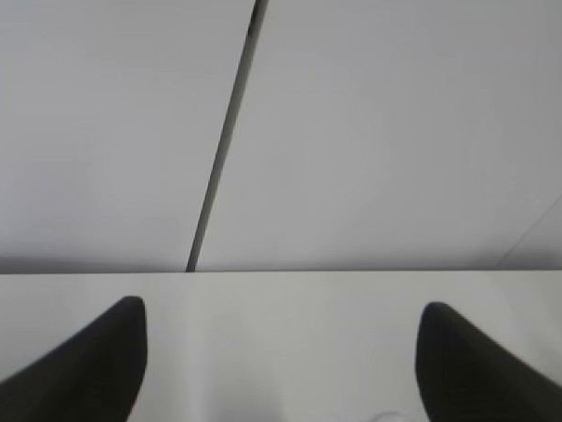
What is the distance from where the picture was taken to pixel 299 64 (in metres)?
0.308

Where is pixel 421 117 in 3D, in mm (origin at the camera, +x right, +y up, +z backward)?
(115, 76, -373)

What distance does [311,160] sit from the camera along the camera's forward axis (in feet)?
1.239

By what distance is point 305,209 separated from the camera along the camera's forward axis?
0.423 m

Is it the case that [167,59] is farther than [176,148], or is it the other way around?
[176,148]

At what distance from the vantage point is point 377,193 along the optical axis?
0.434 meters

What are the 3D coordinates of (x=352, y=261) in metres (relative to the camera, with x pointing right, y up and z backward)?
(0.080, -0.057, -0.513)

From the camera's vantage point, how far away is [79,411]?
0.274 ft

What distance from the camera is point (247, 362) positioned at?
0.387 metres

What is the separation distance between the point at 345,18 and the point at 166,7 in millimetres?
111

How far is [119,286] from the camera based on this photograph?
0.403m

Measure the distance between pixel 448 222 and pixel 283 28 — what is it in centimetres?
30.9

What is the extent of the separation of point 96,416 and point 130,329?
0.78 inches

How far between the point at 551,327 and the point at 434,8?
40.7 cm

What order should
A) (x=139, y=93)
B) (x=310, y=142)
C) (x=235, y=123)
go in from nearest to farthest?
1. (x=139, y=93)
2. (x=235, y=123)
3. (x=310, y=142)

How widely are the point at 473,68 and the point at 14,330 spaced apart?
0.400 meters

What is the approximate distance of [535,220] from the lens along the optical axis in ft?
1.787

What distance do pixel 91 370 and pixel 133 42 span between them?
234 millimetres

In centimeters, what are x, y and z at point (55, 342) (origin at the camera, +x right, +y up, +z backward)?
(-17.1, -10.0, -35.2)

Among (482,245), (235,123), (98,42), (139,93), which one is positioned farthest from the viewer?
(482,245)

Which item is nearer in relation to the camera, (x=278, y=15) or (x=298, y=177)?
(x=278, y=15)

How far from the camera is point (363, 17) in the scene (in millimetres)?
294

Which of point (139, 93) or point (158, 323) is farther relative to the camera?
point (158, 323)
